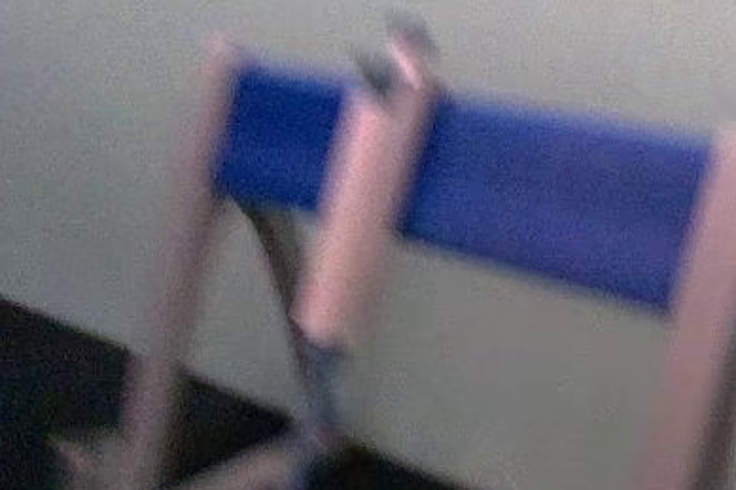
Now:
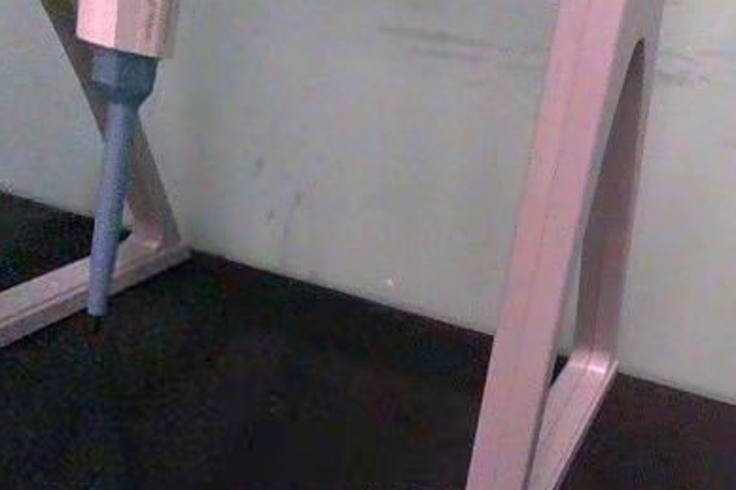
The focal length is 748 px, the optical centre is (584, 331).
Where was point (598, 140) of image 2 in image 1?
[706, 431]
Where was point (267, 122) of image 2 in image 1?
[425, 344]
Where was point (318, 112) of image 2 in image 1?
[468, 340]
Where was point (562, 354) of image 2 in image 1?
out of view
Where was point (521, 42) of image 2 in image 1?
hidden
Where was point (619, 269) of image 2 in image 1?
out of view
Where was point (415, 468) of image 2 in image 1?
out of view
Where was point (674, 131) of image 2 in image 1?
out of view
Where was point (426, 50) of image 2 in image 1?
[562, 297]
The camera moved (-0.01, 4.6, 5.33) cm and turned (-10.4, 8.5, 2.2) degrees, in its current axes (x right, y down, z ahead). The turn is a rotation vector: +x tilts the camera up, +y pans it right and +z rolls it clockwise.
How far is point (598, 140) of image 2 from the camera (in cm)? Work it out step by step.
In image 1: (706, 431)
Lens distortion: small
Without the rotation = (706, 431) rotated by (10.4, -8.5, -2.2) degrees = (594, 291)
Shift in y = 291 - 140 = 151 px
Pixels from centre = 291 - 331 = -40 px
Depth = (focal length * move down - pixels from centre * move ahead) / shift = (748 * 4.6 - (-40) * 5.33) / 151 = (3440.8 - (-213.2)) / 151 = 3654 / 151 = 24.2 cm
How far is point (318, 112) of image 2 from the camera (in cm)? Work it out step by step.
In image 1: (468, 340)
Lens distortion: small
Without the rotation = (468, 340) rotated by (10.4, -8.5, -2.2) degrees = (346, 208)
Shift in y = 208 - 112 = 96 px
Pixels from centre = 208 - 331 = -123 px
Depth = (focal length * move down - pixels from centre * move ahead) / shift = (748 * 4.6 - (-123) * 5.33) / 96 = (3440.8 - (-655.59)) / 96 = 4096.39 / 96 = 42.7 cm
